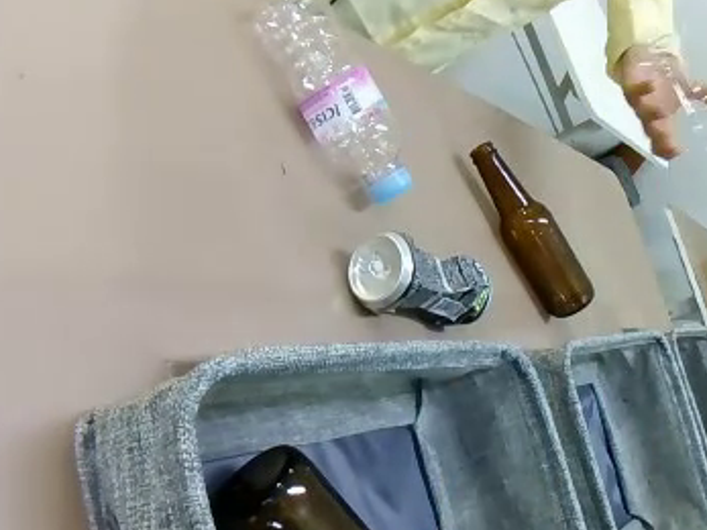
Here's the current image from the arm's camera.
The surface at (68, 439) closer than the surface at (251, 455)?
Answer:
yes
What distance separates the surface at (109, 410) from the camera? Roughly is fine. Reply in plain English.
Answer:
29 cm, roughly.
I want to know how far the surface at (701, 235) is from the camera. Roughly is fine. Reply in plain English.
Answer:
Estimated at 222 cm.
Depth to the surface at (196, 270), please. Roughly is fine. Reply in plain English.
Answer:
Looks like 40 cm.
How far away does the surface at (84, 17) sit from the point where this was shot? Roughly is fine. Reply in plain English.
Answer:
Looks like 39 cm.
